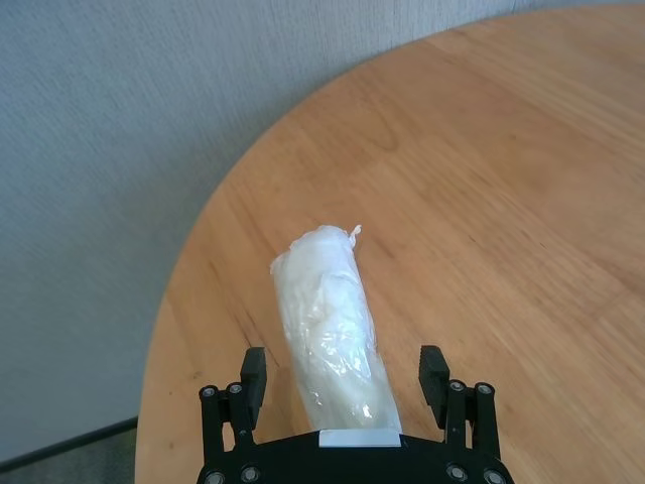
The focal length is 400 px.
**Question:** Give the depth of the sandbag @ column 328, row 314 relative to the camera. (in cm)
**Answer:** 19

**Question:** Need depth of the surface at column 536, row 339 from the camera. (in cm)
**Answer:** 21

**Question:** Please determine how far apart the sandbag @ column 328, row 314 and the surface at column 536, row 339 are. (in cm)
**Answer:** 11

